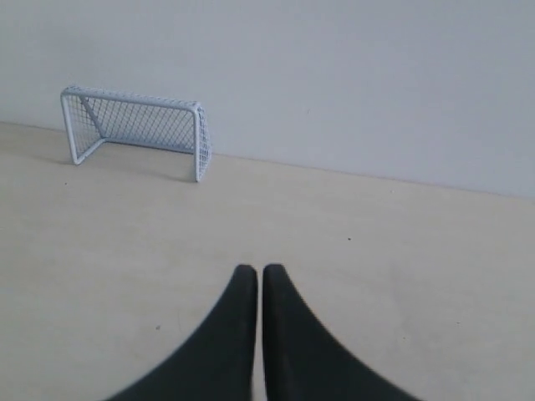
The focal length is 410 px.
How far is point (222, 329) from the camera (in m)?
0.081
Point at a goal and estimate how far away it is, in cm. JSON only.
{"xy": [99, 116], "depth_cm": 68.1}
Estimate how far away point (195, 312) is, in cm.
43.8
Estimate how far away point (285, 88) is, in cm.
62.1
